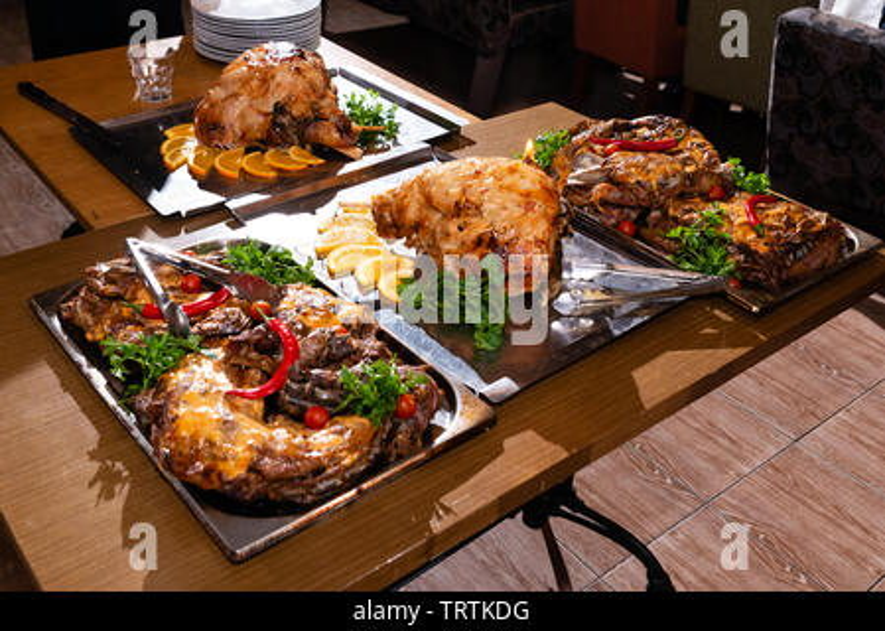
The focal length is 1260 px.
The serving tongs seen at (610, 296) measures 5 cm across.
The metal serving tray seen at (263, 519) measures 37 cm across.
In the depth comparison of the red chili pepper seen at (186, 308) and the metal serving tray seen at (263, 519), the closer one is the metal serving tray.
